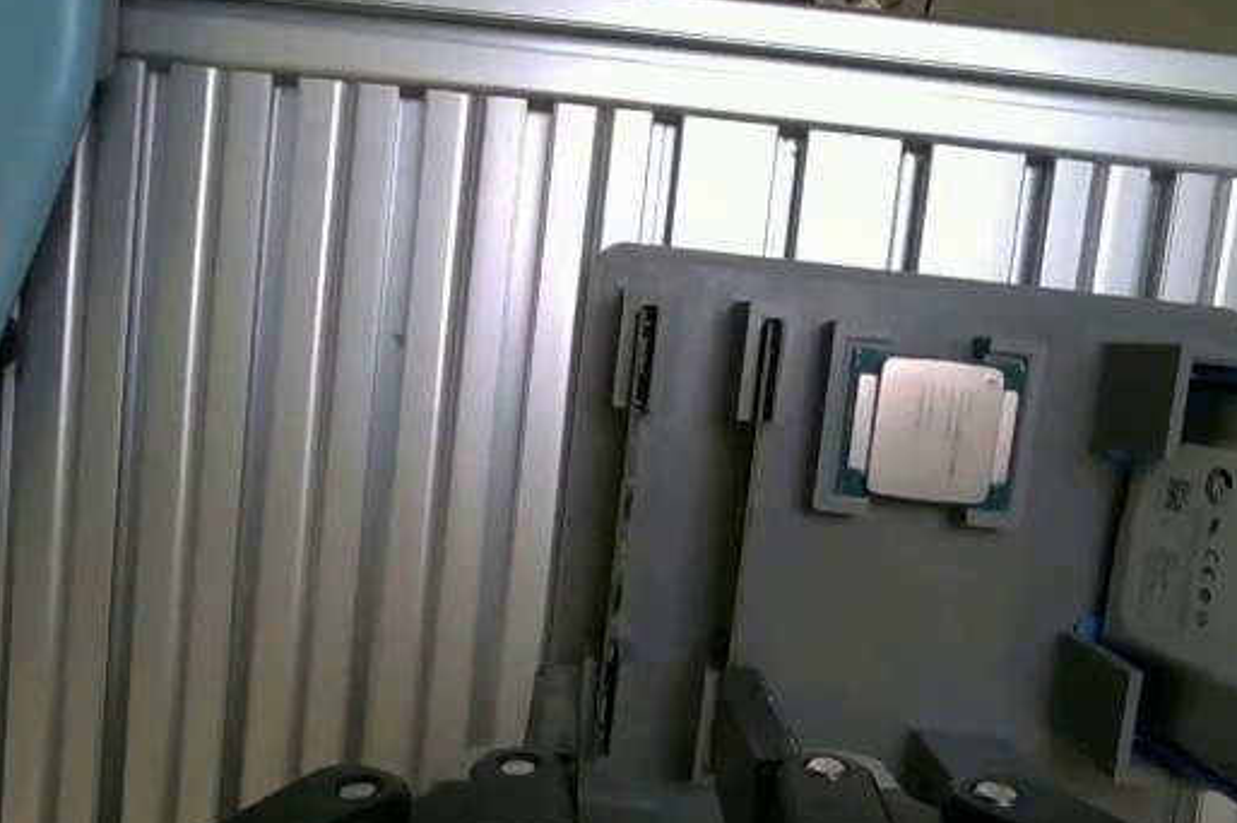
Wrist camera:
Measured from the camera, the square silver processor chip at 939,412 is 28.2 cm away.
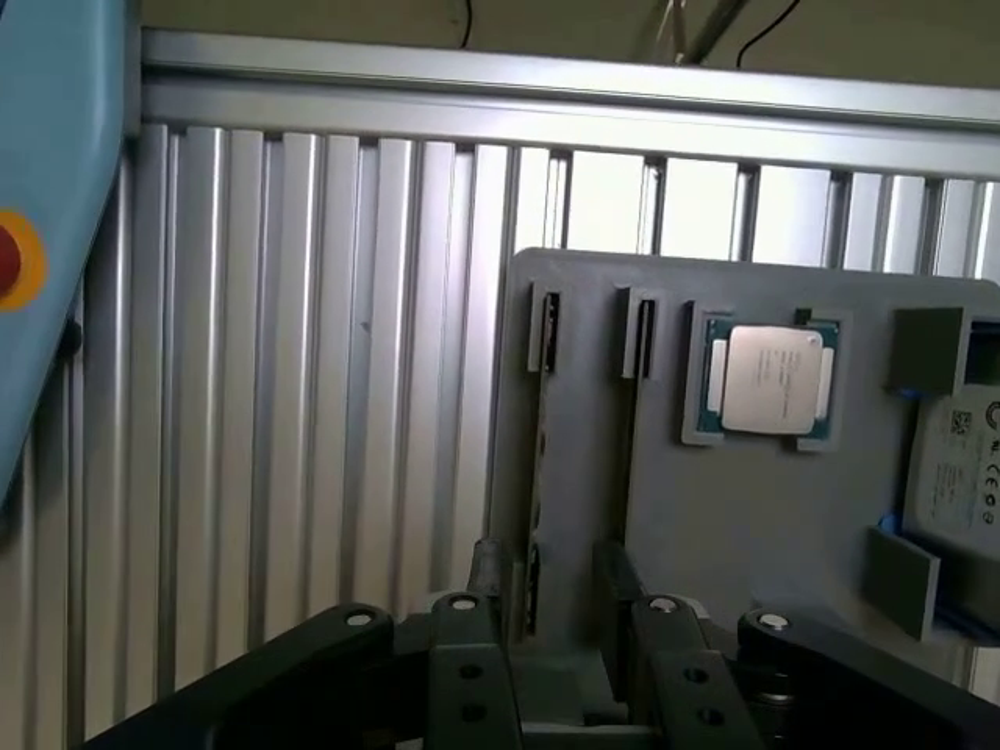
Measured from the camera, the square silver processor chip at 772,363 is 24.2 cm away.
